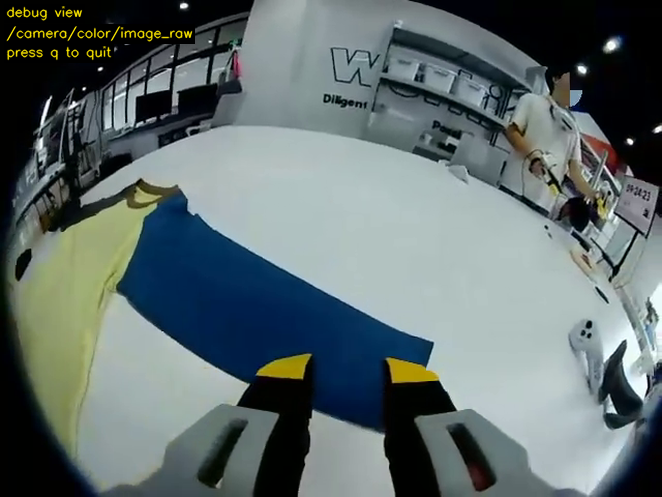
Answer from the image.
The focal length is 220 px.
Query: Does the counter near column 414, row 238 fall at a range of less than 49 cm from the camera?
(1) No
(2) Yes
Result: 2
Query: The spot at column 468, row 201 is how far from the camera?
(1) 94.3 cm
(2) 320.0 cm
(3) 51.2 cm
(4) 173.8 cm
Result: 3
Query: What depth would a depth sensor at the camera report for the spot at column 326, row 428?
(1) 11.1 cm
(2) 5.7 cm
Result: 1
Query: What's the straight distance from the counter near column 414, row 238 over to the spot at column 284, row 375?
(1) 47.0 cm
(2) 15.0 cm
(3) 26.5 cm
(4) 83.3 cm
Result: 3
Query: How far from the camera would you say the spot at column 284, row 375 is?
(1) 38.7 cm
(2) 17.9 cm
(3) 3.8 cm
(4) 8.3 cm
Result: 4
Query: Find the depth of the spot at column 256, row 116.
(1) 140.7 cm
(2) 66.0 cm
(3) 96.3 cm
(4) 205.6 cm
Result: 4
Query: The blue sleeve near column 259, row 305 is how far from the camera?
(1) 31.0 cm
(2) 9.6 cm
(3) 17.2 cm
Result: 3
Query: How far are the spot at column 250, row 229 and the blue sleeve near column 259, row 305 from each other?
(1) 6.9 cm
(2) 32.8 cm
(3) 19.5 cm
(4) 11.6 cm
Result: 4
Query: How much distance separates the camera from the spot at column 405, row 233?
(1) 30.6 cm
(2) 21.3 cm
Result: 1
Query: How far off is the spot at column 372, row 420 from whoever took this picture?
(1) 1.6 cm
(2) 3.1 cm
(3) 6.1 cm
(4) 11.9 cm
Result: 4
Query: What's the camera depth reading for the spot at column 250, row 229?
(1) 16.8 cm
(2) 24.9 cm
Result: 2
